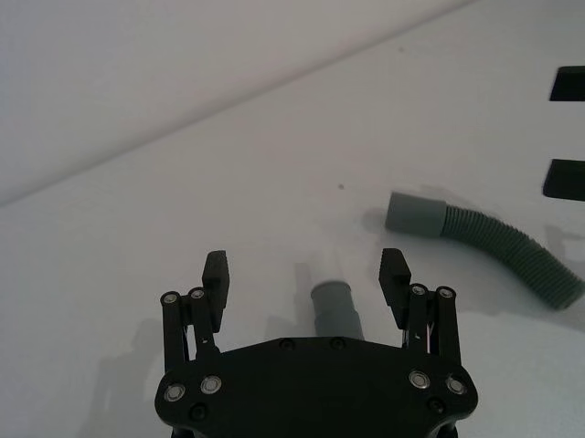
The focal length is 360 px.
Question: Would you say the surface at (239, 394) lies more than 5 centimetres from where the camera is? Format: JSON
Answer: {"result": true}

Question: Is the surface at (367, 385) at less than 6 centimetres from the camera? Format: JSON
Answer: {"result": false}

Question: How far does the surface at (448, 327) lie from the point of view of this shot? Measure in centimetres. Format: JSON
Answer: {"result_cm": 13.1}

